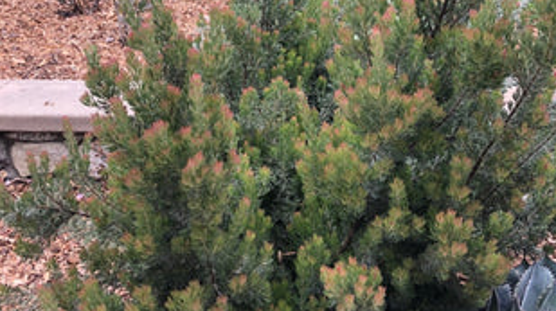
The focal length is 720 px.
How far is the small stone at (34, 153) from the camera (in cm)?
281.8
